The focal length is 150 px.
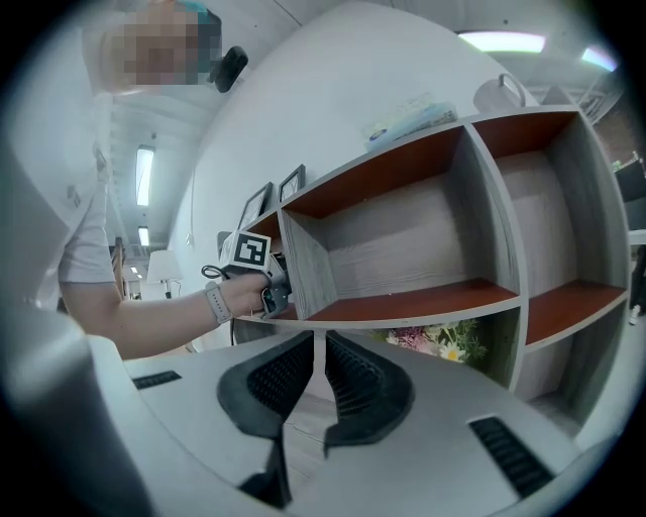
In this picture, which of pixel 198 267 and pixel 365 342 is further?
pixel 198 267

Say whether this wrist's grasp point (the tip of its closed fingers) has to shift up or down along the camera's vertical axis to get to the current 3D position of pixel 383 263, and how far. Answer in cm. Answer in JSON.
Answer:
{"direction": "up", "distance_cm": 4.1}

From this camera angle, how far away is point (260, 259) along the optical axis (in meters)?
0.249

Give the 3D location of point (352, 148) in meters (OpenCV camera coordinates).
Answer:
(0.074, -0.262, 0.320)

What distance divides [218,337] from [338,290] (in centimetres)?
104.4

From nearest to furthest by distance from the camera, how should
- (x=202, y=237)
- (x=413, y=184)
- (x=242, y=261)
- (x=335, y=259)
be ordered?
(x=242, y=261) < (x=413, y=184) < (x=335, y=259) < (x=202, y=237)

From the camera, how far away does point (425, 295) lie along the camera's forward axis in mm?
219

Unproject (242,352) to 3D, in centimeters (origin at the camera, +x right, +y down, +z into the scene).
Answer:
(-4.1, 5.0, 6.6)

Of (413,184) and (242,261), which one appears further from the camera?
(413,184)

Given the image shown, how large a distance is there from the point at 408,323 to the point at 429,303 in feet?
0.170

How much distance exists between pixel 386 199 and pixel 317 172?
202 mm

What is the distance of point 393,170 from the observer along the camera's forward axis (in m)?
0.208

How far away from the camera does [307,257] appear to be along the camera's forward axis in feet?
0.991

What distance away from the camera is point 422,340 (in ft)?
0.649

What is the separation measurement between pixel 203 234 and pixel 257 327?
87.7cm

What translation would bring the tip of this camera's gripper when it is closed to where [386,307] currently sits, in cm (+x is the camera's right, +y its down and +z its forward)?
(10.7, 2.6, 11.6)

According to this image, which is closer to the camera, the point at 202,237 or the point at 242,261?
the point at 242,261

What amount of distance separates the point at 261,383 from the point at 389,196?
1.106ft

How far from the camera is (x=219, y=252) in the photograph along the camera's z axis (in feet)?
1.434

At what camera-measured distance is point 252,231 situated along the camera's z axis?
0.358 metres

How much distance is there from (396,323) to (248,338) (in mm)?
469

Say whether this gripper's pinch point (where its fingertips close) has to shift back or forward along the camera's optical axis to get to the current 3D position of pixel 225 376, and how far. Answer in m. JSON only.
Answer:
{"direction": "back", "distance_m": 0.059}

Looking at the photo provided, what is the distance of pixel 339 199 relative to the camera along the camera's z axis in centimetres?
28.7

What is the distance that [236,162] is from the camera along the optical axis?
64.5 centimetres

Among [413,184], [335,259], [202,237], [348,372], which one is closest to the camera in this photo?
[348,372]

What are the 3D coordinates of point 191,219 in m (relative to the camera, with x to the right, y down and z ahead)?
(-1.251, -0.359, 1.171)

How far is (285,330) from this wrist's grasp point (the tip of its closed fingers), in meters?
0.429
